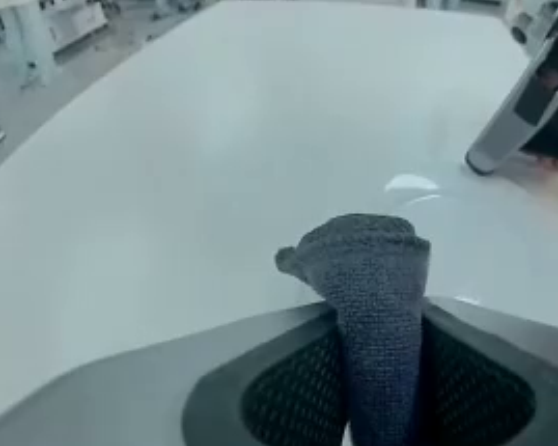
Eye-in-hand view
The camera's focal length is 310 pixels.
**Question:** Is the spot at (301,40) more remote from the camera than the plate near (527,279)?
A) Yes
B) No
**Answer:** A)

